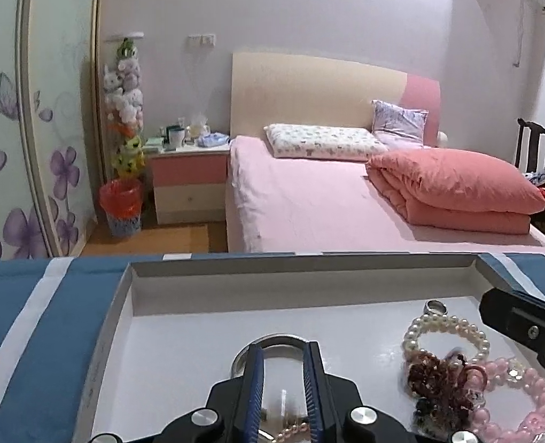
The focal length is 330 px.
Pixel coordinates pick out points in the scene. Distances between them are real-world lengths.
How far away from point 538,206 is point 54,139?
7.192ft

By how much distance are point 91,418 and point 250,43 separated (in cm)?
211.5

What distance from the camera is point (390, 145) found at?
189.8 cm

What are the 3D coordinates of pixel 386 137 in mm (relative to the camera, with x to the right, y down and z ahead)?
(709, -553, 1967)

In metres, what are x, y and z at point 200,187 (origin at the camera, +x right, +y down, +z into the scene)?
(-0.407, -0.197, 1.848)

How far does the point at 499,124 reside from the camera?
7.517ft

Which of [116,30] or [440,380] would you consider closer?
[440,380]

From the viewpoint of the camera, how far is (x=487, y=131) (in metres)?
2.302

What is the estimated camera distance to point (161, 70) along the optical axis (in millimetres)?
1829

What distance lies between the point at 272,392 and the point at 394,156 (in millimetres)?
1274

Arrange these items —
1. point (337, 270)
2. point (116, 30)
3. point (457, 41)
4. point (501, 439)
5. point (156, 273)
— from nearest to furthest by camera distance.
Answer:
point (501, 439)
point (156, 273)
point (337, 270)
point (116, 30)
point (457, 41)

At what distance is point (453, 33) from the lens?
1.932 meters

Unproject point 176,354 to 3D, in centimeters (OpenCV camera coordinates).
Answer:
(-6.5, 8.5, 19.8)

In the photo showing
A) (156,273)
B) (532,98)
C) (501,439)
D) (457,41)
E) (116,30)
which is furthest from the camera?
(532,98)

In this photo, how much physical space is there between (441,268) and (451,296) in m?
0.029

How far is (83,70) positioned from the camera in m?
1.554

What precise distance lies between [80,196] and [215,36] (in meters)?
1.241

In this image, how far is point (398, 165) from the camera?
1224mm

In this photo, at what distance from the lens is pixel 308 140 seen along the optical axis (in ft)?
5.625

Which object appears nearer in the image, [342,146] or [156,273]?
[156,273]

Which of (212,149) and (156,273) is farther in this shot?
(212,149)

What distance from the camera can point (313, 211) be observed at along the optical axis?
3.775ft

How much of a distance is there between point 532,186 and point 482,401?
4.427 ft
